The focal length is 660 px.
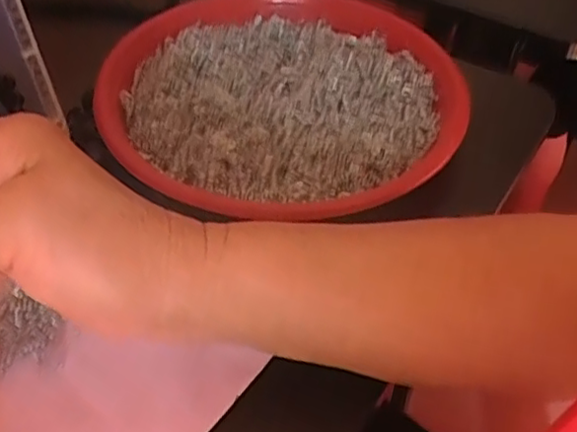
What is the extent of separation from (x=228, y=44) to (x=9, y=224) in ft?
0.980

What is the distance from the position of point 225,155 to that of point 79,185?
0.177 m

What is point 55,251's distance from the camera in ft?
0.731

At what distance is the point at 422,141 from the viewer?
0.417m

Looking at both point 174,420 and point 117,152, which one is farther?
point 117,152

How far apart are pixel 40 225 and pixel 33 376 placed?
0.402ft

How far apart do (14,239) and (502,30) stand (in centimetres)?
47.1

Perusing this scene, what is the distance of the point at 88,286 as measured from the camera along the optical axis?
23.1cm

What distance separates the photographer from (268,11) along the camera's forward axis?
19.71 inches

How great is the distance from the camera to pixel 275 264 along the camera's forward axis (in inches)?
10.33

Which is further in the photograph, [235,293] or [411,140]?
[411,140]

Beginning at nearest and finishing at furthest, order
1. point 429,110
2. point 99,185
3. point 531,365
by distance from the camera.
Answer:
point 99,185 → point 531,365 → point 429,110

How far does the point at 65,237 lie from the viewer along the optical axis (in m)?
0.222

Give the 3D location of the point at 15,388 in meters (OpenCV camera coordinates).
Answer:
(-0.127, 0.080, 0.308)

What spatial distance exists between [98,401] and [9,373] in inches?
1.83

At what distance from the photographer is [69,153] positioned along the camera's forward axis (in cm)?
23.9

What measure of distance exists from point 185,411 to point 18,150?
0.461 feet

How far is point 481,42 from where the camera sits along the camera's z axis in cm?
60.8

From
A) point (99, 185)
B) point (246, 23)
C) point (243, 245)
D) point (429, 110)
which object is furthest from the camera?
point (246, 23)

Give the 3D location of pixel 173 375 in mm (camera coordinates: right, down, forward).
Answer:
(-54, 74, 308)

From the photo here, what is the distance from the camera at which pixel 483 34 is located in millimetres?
583

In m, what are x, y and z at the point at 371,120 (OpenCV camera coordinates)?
(0.054, -0.062, 0.430)

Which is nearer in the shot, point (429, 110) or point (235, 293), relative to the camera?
point (235, 293)
